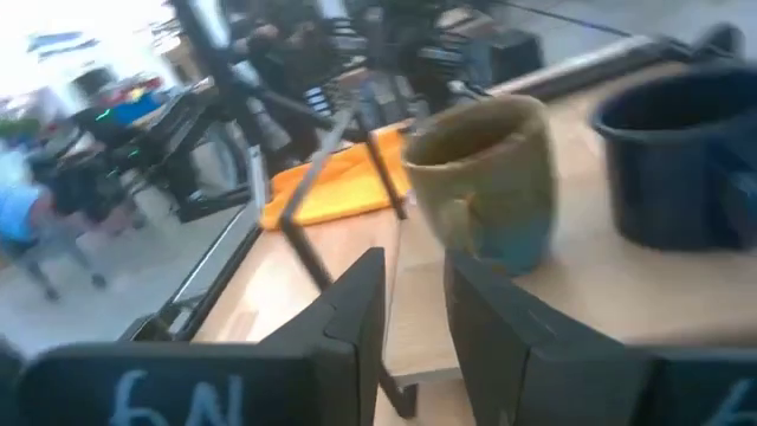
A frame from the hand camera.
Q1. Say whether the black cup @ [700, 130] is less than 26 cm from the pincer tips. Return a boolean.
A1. True

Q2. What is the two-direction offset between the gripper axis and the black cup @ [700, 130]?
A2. Right: 16.2 cm, then up: 2.3 cm

